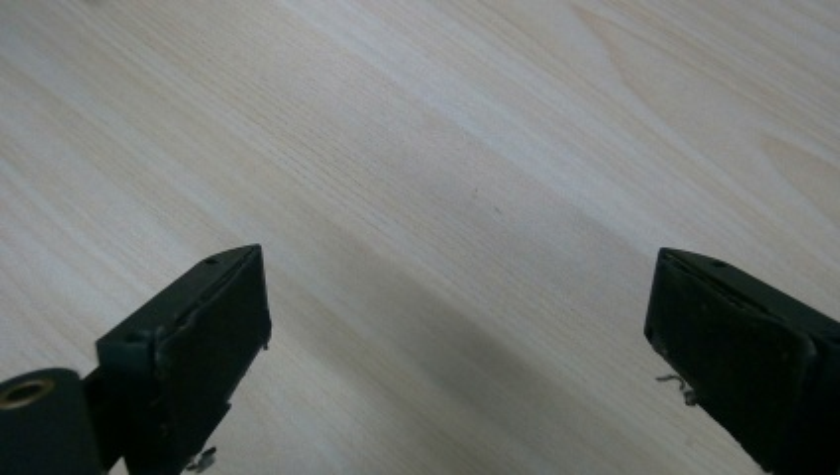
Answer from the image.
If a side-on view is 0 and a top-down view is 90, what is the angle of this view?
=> 78 deg
